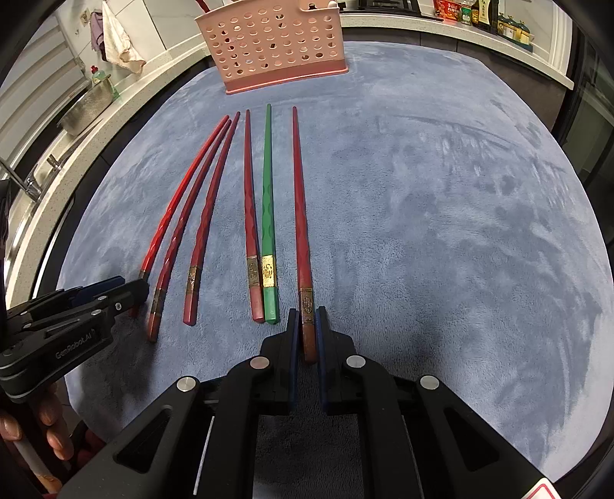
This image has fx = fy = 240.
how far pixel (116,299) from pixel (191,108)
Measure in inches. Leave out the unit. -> 13.2
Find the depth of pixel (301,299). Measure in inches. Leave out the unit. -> 5.0
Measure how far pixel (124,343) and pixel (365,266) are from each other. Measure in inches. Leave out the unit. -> 7.5
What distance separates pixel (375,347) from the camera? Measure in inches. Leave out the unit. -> 4.4
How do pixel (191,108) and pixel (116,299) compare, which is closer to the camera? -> pixel (116,299)
